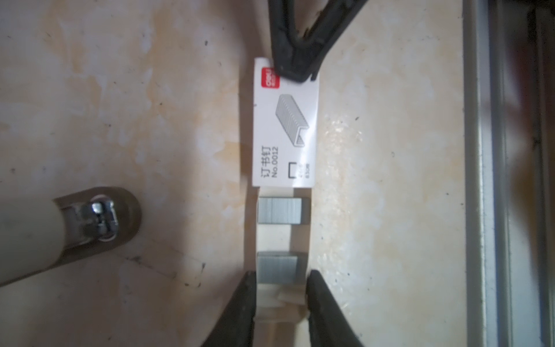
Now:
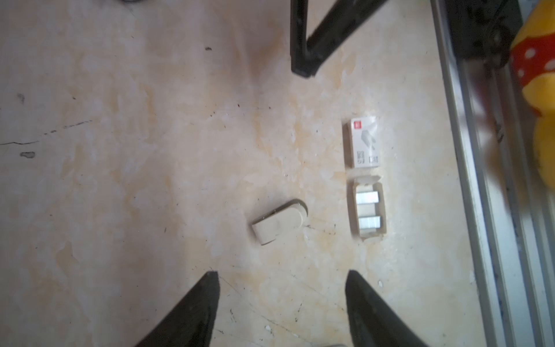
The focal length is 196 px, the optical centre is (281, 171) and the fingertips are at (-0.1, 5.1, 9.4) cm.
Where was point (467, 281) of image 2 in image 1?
out of view
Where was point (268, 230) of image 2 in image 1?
out of view
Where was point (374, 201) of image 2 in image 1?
[291, 220]
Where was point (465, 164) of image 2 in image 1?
[478, 181]
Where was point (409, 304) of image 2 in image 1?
out of view
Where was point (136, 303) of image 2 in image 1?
out of view
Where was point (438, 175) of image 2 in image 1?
[431, 192]
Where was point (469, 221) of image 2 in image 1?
[471, 290]
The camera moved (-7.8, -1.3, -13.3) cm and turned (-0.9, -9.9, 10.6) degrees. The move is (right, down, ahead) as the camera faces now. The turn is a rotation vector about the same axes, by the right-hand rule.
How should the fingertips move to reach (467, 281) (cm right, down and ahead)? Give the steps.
Same point in image 1: out of view, so can't triangulate
Estimated depth ≈ 22.4 cm
Right of the camera ≈ 21.3 cm
Down from the camera ≈ 11.9 cm
Offset = (right, down, depth) - fingertips = (21.3, 11.9, 22.4) - (-0.1, 5.1, 9.4) = (21.4, 6.8, 13.0) cm
Would the fingertips close on that exact spot? no
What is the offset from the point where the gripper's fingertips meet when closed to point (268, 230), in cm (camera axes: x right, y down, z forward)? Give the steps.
Same point in image 1: out of view, so can't triangulate
Estimated depth ≈ 20.8 cm
Right of the camera ≈ -1.4 cm
Down from the camera ≈ 5.9 cm
Offset = (right, down, depth) - fingertips = (-1.4, 5.9, 20.8) - (-0.1, 5.1, 9.4) = (-1.3, 0.8, 11.4) cm
Would the fingertips close on that exact spot? no
